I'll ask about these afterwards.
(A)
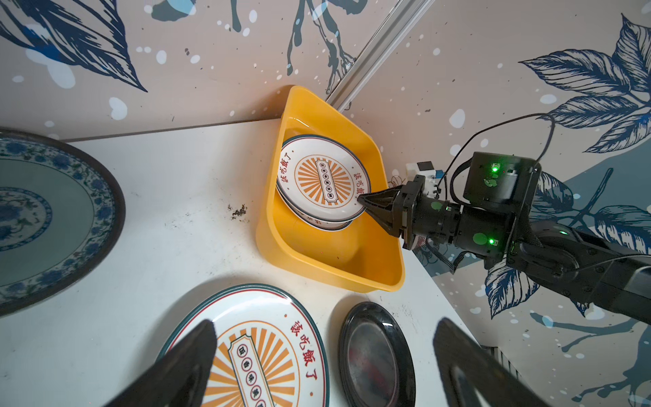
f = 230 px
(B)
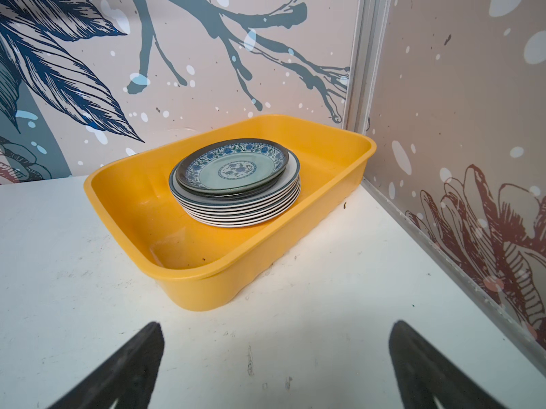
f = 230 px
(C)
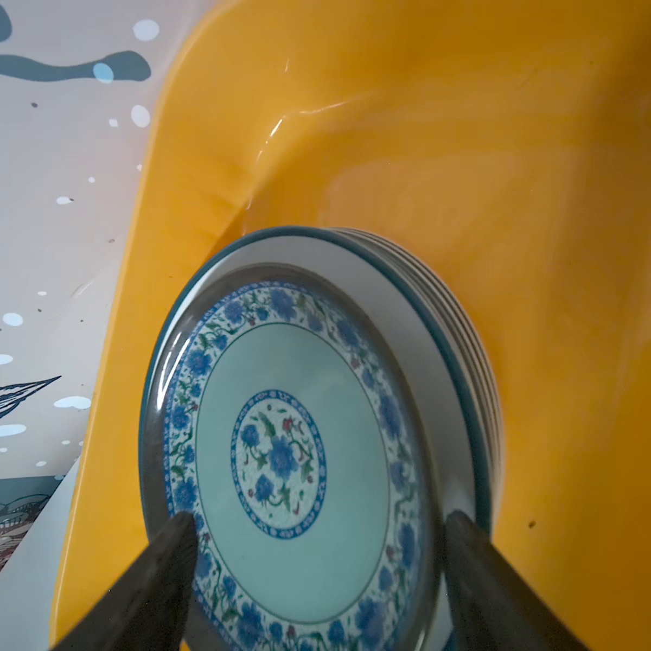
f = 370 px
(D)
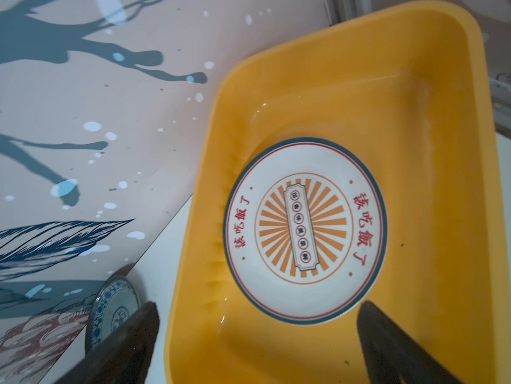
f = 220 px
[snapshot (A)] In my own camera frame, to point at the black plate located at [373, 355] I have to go down.
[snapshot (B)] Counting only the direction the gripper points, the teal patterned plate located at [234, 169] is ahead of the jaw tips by 10 inches.
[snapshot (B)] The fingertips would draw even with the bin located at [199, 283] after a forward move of 3 inches.
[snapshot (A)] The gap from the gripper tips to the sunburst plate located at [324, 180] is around 13 inches.
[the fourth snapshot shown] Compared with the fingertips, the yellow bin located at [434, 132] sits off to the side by 6 inches right.
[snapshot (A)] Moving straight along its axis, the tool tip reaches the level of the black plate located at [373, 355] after 5 inches.
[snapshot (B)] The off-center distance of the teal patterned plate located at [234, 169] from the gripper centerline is 2 inches left.
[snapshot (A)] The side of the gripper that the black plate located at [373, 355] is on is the right.
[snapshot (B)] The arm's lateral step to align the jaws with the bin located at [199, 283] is 2 inches left.
